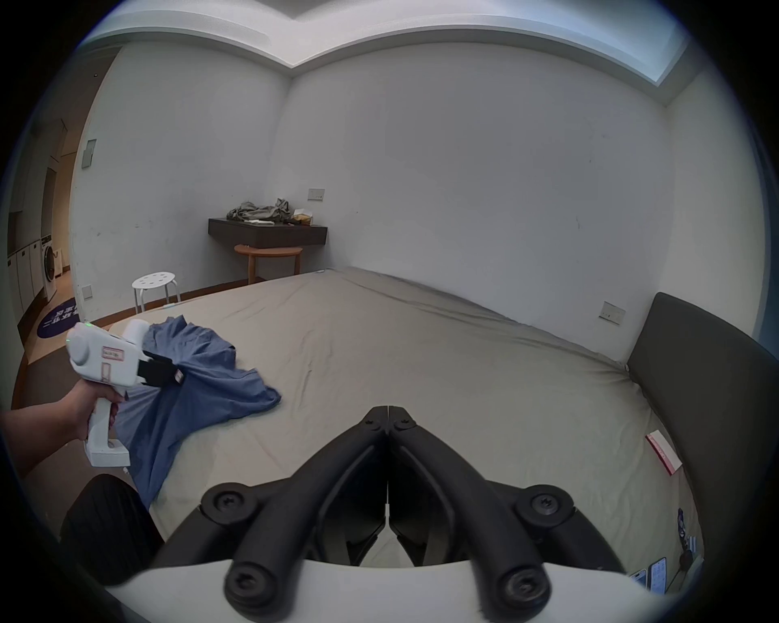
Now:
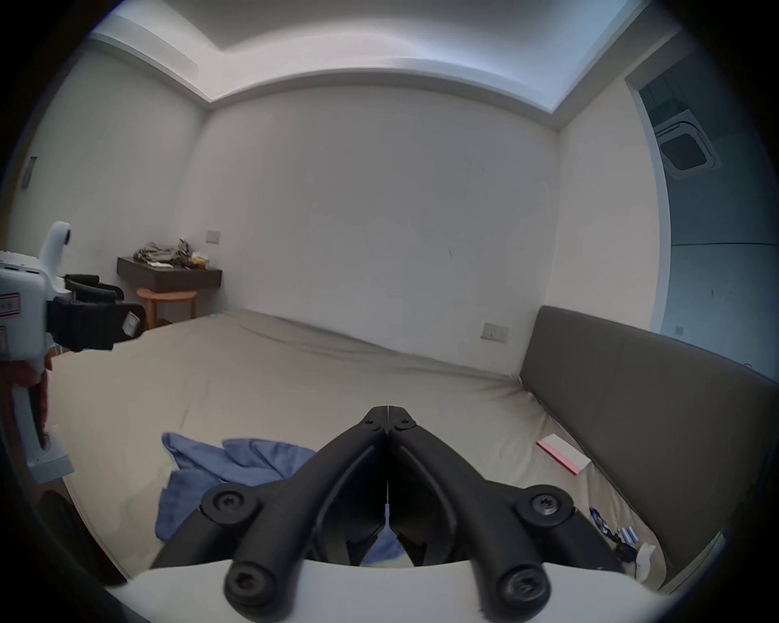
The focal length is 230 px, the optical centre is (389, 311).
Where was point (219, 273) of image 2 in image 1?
[324, 230]
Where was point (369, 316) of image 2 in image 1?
[490, 280]
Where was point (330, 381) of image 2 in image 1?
[461, 346]
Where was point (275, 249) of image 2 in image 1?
[388, 206]
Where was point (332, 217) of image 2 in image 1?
[452, 174]
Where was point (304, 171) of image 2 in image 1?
[415, 126]
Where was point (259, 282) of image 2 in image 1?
[369, 239]
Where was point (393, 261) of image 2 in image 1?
[518, 224]
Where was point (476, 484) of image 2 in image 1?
on the gripper
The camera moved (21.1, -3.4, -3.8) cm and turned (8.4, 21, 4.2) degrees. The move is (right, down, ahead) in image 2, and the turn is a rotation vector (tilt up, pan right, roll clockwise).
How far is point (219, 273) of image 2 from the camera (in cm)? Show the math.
Match in image 1: (324, 230)
Lens distortion: too large to triangulate
Estimated depth ≈ 145.0 cm
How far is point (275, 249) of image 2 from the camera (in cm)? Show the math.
Match in image 1: (388, 206)
Lens distortion: too large to triangulate
Estimated depth ≈ 141.2 cm
